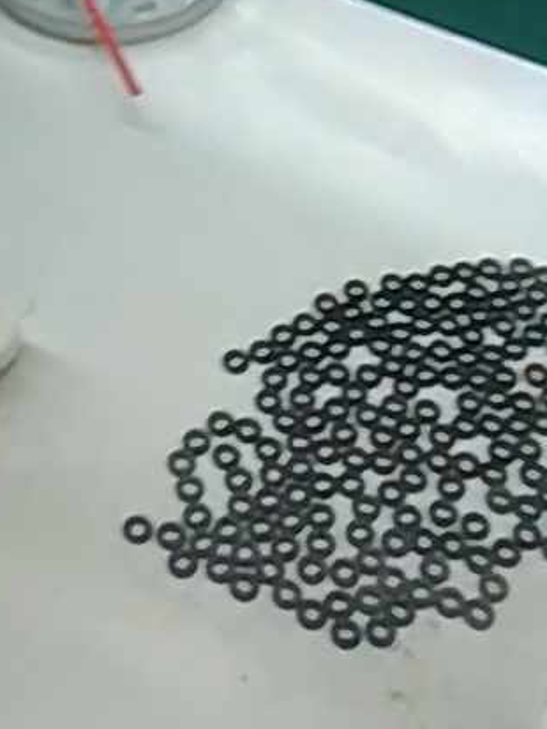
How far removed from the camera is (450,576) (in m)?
0.356

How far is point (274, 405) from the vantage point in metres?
0.383

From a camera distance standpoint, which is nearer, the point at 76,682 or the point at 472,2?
the point at 76,682

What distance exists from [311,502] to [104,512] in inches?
2.88

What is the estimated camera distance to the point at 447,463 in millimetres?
377

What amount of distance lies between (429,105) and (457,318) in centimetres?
11.5

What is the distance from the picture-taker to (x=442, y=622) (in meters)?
0.347

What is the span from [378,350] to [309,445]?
51 mm

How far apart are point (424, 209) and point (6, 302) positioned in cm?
18.0

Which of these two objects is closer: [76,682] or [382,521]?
[76,682]

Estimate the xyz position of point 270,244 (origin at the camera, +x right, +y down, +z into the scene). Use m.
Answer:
(-0.001, -0.049, 0.419)

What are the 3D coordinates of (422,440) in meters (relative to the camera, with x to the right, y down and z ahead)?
(0.055, 0.028, 0.381)

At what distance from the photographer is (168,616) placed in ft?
1.109

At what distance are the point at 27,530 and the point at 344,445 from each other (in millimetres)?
118

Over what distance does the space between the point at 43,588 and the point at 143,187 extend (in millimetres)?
175

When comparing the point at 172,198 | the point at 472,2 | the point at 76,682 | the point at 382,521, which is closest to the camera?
the point at 76,682

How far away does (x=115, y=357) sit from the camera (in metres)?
0.385

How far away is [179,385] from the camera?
38.3 centimetres

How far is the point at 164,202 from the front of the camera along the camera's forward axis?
16.71 inches

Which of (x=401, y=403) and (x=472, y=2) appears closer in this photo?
(x=401, y=403)

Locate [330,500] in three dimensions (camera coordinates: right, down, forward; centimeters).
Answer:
(2.0, 4.8, 36.6)

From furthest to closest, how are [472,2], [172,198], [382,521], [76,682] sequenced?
[472,2] → [172,198] → [382,521] → [76,682]

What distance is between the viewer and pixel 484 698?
0.335 meters
